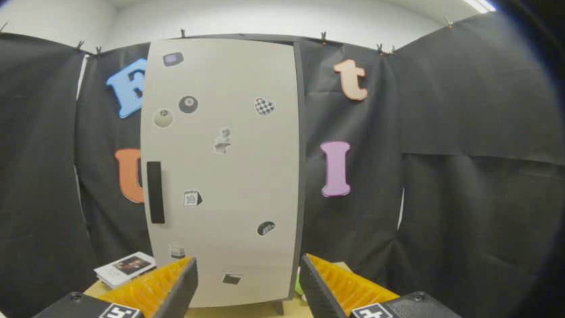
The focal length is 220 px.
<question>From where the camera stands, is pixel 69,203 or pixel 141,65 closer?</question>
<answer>Pixel 69,203</answer>
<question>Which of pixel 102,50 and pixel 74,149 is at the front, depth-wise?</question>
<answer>Pixel 74,149</answer>
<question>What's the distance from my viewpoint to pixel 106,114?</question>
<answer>Around 34.5 in</answer>
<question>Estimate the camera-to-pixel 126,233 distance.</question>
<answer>Around 33.6 in</answer>
